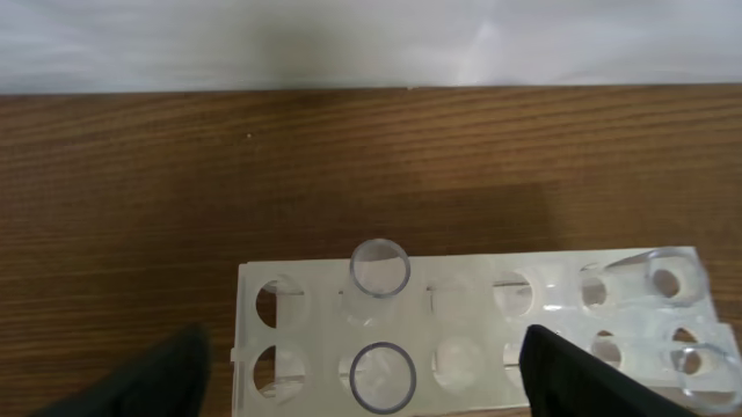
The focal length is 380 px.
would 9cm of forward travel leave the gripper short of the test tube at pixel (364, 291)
no
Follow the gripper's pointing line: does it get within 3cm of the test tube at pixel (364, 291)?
yes
